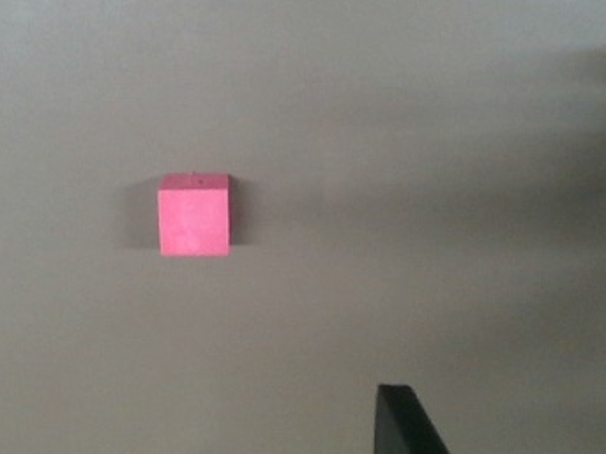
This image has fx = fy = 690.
### gripper axis vs the pinkish-red block at (189,200): inside 0.033 m?
Yep.

